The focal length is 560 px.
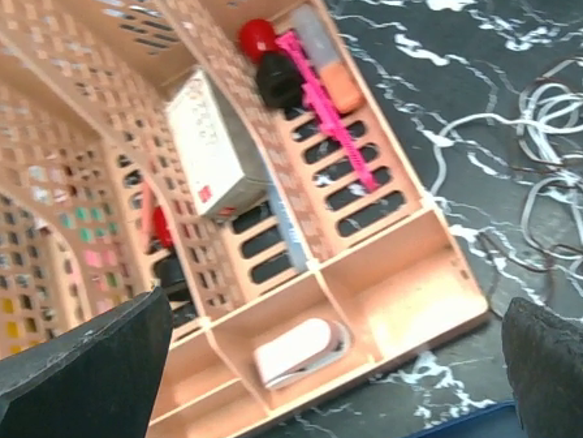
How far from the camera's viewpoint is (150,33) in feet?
1.52

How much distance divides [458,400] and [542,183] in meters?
0.17

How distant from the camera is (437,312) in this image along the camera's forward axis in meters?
0.39

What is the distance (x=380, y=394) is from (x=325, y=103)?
228mm

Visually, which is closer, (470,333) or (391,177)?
(470,333)

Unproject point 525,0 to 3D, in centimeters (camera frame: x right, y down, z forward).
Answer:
(19.1, -17.8, 44.6)

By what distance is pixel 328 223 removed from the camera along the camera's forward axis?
44.3cm

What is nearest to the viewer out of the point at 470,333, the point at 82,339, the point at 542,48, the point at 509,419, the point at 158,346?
the point at 82,339

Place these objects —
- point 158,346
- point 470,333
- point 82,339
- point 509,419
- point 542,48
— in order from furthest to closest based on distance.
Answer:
point 542,48 > point 470,333 > point 509,419 > point 158,346 > point 82,339

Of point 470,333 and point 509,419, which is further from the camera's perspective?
point 470,333

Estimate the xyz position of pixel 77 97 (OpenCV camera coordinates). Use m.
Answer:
(-0.132, -0.075, 0.363)

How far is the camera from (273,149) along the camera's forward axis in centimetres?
42.9

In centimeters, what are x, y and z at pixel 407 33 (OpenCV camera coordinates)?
(10.0, -15.8, 47.7)

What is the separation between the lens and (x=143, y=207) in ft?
1.66

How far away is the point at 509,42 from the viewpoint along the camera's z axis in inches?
17.32

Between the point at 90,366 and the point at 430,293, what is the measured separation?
0.33 meters

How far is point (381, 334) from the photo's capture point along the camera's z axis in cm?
40.3

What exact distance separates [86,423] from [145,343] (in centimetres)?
3.1

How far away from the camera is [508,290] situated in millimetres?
384

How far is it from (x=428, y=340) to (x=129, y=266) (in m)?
0.26

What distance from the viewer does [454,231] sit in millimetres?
411

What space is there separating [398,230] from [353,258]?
0.03m

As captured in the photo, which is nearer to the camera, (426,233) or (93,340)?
(93,340)
